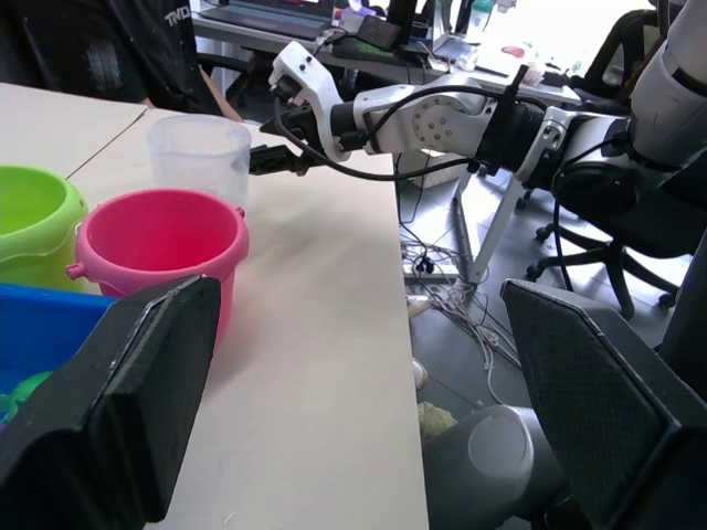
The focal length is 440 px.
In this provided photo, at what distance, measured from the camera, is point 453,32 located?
134.4cm

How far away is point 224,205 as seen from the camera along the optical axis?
31.5cm

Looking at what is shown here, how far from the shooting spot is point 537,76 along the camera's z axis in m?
1.036

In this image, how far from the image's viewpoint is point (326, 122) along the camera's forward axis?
0.417m

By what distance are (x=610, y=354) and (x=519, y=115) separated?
1.125 ft

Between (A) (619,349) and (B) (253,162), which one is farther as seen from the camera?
(B) (253,162)

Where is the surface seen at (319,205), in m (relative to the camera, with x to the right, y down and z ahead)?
(-0.036, -0.071, 0.512)

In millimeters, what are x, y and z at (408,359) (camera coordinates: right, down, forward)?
(49, 78, 363)

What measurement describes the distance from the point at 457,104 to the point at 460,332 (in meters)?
0.986

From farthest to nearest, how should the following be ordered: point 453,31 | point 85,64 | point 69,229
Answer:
point 453,31, point 85,64, point 69,229

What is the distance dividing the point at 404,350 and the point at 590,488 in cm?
30.4

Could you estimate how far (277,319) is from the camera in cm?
37.7

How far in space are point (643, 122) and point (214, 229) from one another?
12.58 inches

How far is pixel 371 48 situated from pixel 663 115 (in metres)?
0.937

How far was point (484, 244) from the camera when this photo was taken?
1348 mm

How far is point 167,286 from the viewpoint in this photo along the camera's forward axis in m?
0.079

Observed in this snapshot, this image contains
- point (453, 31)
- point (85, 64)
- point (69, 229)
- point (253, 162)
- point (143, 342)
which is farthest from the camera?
point (453, 31)

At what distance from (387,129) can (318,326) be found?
19.3 cm

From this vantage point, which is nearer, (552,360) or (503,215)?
(552,360)

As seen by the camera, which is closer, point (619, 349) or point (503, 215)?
point (619, 349)

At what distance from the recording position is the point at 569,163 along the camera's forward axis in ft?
1.147

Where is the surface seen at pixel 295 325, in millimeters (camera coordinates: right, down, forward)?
(-47, 51, 375)

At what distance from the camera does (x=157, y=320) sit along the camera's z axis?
0.222ft
